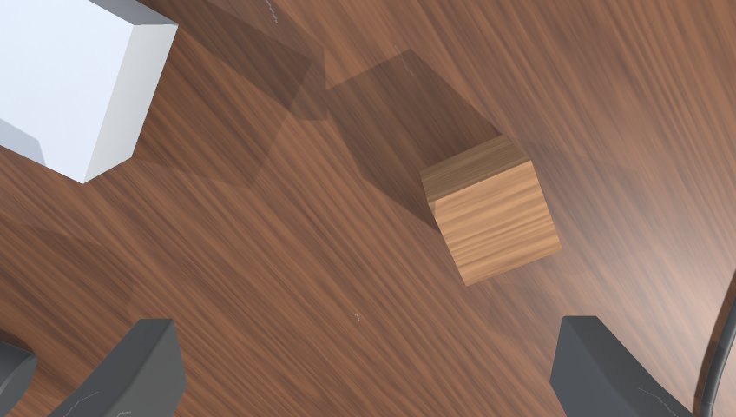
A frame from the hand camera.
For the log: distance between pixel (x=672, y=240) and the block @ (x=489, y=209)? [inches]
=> 3.4
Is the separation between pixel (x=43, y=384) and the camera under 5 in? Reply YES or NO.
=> NO
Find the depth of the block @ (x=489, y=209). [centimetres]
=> 13.0
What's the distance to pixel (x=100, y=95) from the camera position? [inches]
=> 4.8
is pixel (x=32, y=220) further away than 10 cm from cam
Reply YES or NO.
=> YES
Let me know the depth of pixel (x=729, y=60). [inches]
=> 5.6
